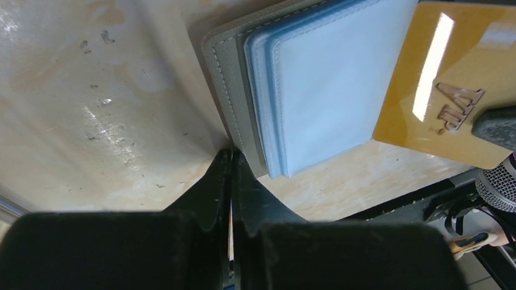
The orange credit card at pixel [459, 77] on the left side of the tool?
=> nope
